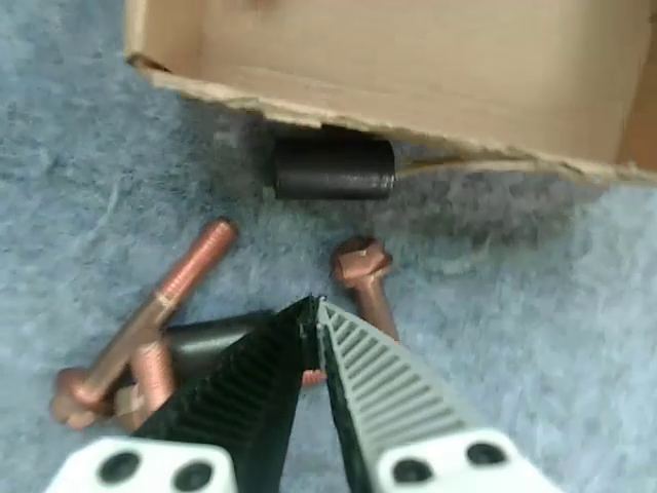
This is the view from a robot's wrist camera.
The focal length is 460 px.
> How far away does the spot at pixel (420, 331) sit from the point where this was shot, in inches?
6.6 in
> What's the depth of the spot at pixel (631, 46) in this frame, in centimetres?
16.1 cm
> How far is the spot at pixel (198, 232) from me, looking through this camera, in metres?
0.149 m
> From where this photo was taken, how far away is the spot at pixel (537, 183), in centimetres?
16.5 cm
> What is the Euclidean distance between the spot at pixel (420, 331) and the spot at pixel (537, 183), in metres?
0.067 m
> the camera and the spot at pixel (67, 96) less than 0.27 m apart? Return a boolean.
true
